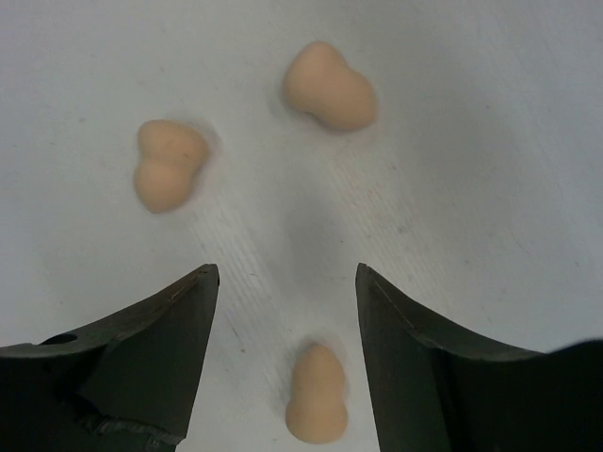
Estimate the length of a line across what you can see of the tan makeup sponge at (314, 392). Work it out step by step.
Physical size ≈ 3.4 cm
Opposite edges: (291, 392), (346, 392)
Size in the image = 346 − 291 = 55 px
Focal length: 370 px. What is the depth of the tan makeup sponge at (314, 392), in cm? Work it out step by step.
Distance = focal length × physical size ÷ size in the image = 370 × 3.4 ÷ 55 = 22.9 cm
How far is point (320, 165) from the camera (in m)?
0.23
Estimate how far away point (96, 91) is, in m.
0.24
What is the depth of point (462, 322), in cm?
24.0
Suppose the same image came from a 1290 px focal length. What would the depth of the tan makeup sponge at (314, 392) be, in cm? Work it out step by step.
Distance = focal length × physical size ÷ size in the image = 1290 × 3.4 ÷ 55 = 79.7 cm
